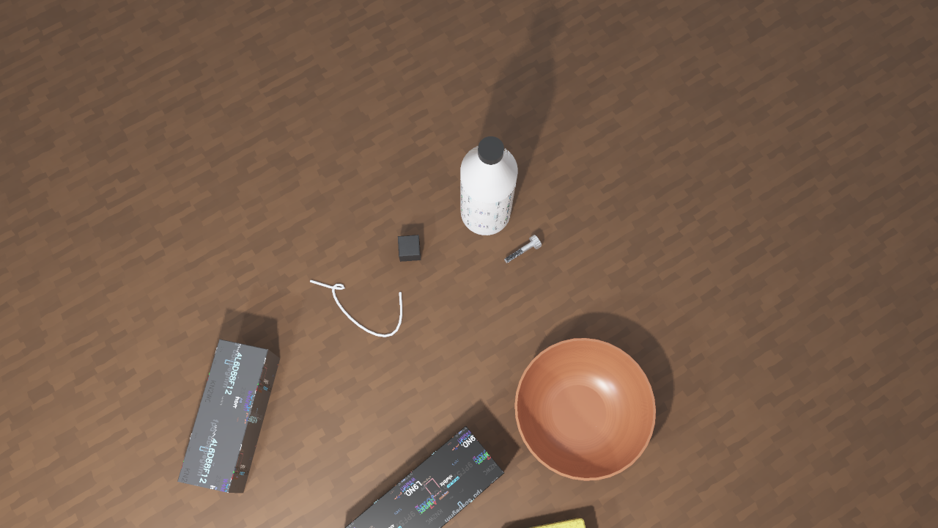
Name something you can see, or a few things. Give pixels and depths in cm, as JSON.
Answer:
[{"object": "bolt", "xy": [525, 248], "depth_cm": 112.8}, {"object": "block", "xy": [409, 248], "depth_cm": 111.0}]

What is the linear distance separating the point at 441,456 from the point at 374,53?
0.60 m

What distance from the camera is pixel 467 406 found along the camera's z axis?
108.2 centimetres

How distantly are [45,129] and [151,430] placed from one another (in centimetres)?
46.6

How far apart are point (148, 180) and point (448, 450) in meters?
0.57

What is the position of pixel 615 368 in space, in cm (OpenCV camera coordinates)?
(19.0, 13.5, 106.8)

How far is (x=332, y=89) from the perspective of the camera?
120.4 centimetres

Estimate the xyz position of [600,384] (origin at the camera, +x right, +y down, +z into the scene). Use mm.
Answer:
(173, 158, 1085)

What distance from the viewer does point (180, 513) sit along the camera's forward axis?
104.3 centimetres

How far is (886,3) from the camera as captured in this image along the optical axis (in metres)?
1.25

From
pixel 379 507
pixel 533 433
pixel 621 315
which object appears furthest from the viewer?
pixel 621 315

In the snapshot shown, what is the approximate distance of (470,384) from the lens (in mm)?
1090

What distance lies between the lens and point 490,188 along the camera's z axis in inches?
38.96

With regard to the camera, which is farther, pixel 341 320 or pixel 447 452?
pixel 341 320

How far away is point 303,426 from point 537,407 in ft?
1.00

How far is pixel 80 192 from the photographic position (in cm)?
115.8

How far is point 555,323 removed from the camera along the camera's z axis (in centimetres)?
111.3

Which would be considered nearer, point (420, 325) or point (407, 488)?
point (407, 488)
